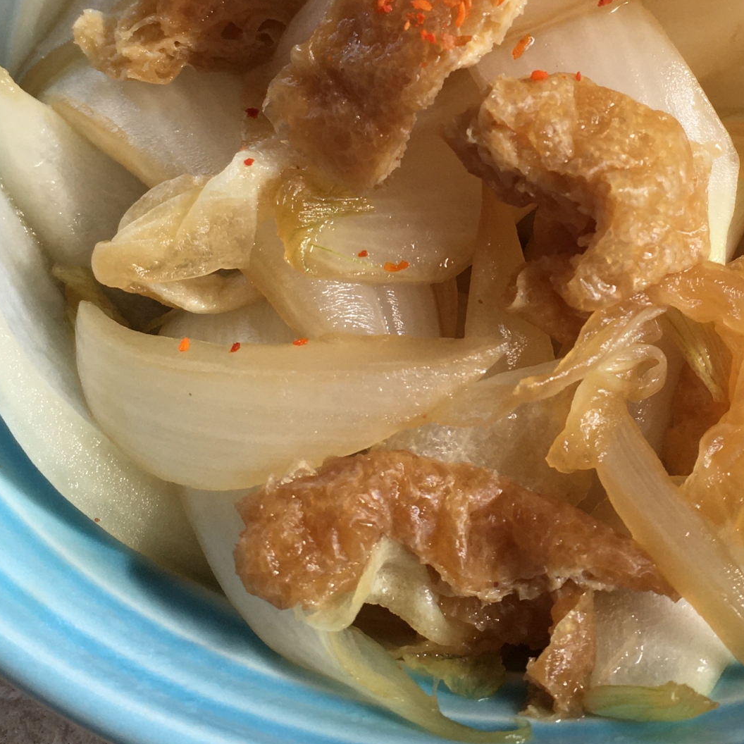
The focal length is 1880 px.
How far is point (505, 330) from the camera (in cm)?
20.8
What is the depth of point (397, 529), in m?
0.197
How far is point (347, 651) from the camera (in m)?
0.198
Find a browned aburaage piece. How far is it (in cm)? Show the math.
Pixel: (442, 533)
Endpoints: (243, 521), (657, 571)
Span in the image = sqrt((657 - 243)^2 + (571 - 521)^2) = 417 px
Physical span: about 4.4 cm
Depth = focal length * physical span / span in the image = 1880 * 4.4 / 417 = 19.8 cm
